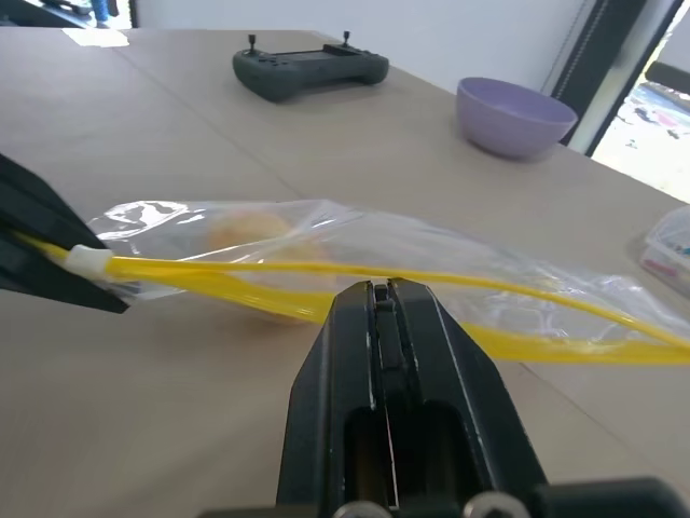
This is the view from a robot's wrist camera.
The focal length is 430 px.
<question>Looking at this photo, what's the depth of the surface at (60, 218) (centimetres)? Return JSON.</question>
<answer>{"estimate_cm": 13.8}</answer>
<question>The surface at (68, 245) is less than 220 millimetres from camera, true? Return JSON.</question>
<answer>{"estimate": true}</answer>
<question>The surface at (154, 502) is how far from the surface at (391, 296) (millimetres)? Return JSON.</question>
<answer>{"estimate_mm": 114}</answer>
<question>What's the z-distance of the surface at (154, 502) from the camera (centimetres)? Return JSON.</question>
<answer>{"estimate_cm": 13.7}</answer>
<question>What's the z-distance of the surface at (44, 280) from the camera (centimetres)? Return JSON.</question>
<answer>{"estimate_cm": 13.4}</answer>
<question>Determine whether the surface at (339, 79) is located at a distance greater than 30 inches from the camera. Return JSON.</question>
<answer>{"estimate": false}</answer>
